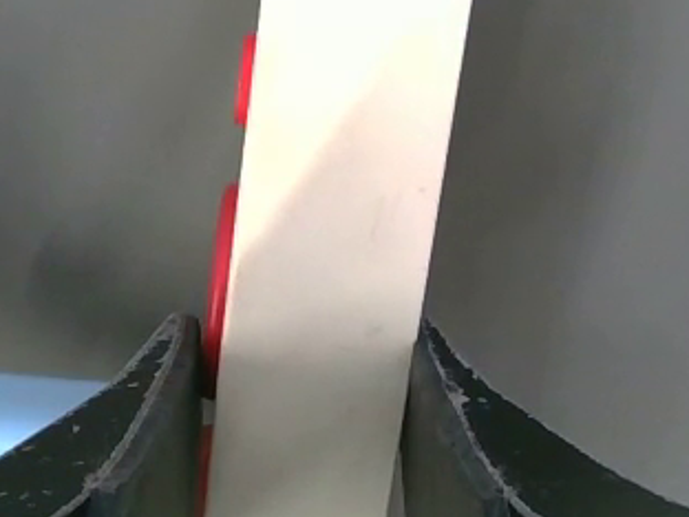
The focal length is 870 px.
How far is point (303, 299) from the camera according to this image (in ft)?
0.40

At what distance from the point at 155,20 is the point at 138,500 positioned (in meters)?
0.11

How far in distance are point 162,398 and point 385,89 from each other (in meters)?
0.05

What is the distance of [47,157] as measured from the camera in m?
0.18

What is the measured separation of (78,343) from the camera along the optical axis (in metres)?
0.19

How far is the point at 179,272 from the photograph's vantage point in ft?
0.59

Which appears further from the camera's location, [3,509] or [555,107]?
[555,107]

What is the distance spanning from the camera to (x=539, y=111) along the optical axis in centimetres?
15.5

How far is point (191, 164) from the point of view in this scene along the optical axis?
17.4cm

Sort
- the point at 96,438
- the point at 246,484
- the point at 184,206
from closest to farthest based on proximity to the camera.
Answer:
the point at 96,438, the point at 246,484, the point at 184,206

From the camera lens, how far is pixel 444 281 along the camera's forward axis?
0.17 m

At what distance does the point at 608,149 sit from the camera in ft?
0.50

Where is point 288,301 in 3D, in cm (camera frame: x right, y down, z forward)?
(-0.8, 0.6, 12.2)

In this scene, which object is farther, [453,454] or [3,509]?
[453,454]

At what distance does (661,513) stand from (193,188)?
0.12 m

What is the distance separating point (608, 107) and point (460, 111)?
26 mm

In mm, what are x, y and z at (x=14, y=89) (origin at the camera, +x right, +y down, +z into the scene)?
(-70, -36, 181)

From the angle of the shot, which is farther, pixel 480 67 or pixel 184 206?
pixel 184 206

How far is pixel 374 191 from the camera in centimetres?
11.8

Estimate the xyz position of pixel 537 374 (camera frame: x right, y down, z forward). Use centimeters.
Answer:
(3.6, 2.2, 16.5)

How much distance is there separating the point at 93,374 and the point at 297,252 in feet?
0.29

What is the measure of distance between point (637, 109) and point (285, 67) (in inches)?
2.76

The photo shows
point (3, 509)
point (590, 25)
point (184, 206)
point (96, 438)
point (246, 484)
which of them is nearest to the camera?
point (3, 509)
